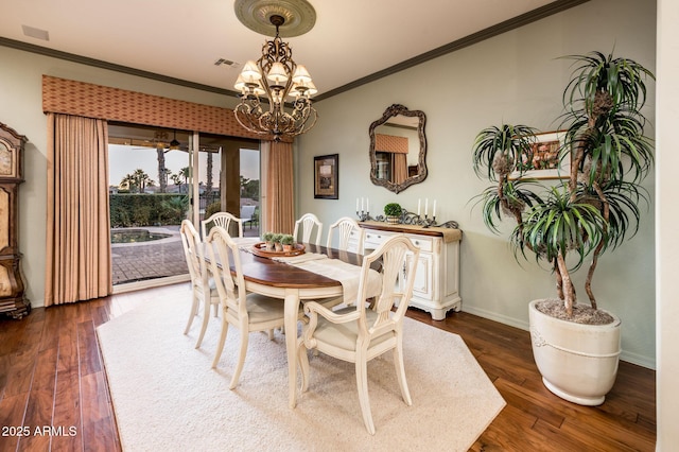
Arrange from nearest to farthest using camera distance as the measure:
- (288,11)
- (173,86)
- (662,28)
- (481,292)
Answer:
1. (662,28)
2. (288,11)
3. (481,292)
4. (173,86)

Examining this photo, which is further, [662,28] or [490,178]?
[490,178]

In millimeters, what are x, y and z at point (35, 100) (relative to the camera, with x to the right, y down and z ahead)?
(-3202, -1324, 3455)

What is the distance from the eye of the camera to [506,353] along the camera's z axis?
8.49ft

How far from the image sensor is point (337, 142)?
16.1 feet

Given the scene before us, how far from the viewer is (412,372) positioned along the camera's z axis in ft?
7.57

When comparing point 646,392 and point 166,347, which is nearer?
point 646,392

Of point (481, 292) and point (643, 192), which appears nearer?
point (643, 192)

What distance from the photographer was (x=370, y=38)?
328cm

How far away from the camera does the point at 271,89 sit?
8.59 ft

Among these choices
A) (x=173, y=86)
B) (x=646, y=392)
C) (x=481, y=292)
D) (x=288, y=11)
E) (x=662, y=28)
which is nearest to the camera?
(x=662, y=28)

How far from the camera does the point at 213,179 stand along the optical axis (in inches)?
191

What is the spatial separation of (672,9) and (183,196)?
4.86 m

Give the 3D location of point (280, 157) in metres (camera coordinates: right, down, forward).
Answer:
(-0.96, -1.11, 5.33)

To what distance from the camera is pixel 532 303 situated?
2.25 meters

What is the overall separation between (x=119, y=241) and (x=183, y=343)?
2317 mm

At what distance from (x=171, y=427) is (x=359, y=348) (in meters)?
1.09

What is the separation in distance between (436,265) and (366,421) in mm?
1813

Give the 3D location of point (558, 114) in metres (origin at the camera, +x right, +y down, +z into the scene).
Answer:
(1.83, -0.93, 2.73)

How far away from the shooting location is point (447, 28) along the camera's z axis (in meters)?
3.07

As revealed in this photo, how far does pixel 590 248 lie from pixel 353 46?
112 inches

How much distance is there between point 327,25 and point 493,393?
127 inches

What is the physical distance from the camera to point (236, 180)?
16.7 feet
